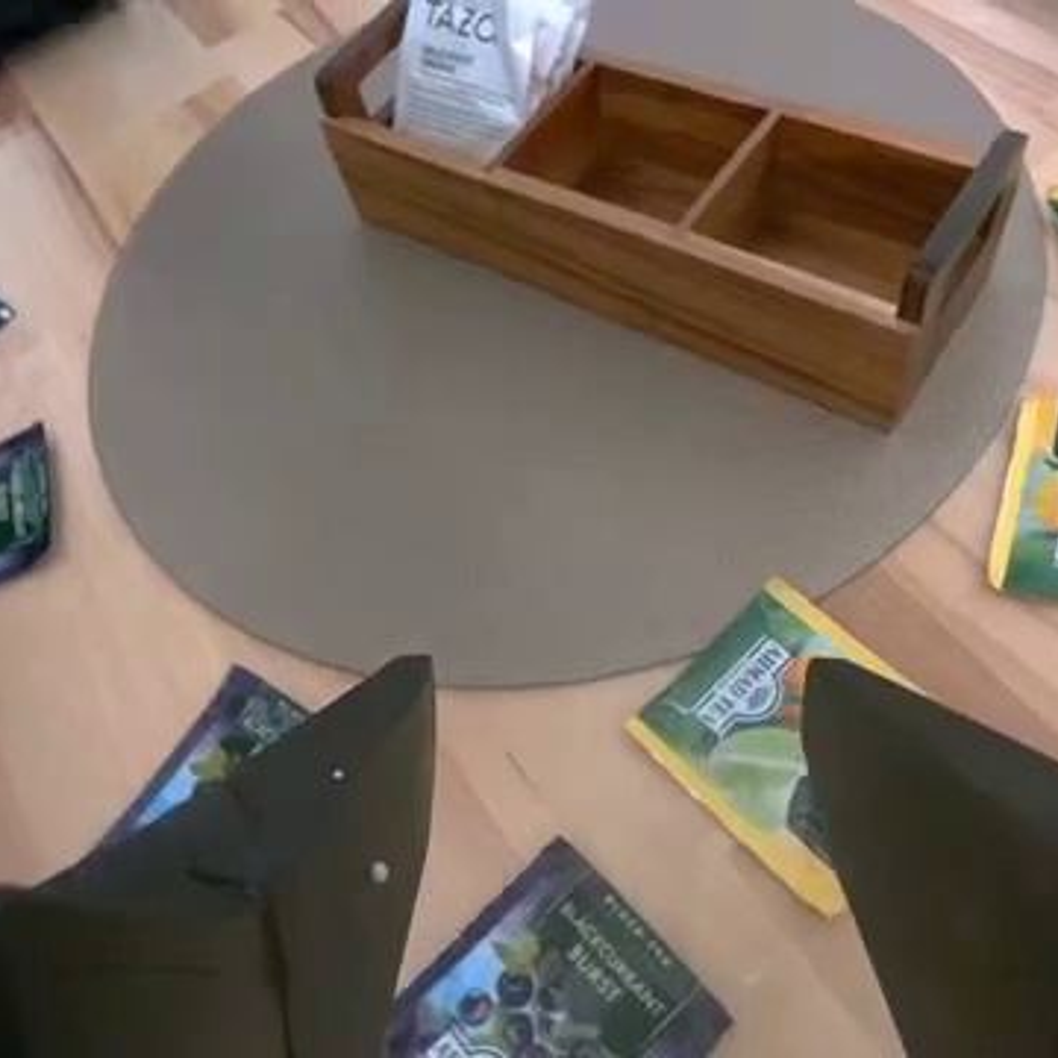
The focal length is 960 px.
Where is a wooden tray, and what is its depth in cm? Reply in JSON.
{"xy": [768, 230], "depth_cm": 35.4}
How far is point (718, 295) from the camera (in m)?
0.310
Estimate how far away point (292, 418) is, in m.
0.361
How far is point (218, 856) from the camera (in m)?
0.062
